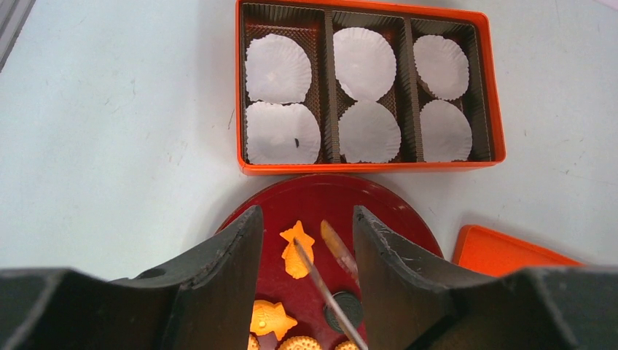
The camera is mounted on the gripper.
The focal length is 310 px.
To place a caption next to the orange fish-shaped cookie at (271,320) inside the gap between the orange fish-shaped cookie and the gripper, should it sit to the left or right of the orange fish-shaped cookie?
right

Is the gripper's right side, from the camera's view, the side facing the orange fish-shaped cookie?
no

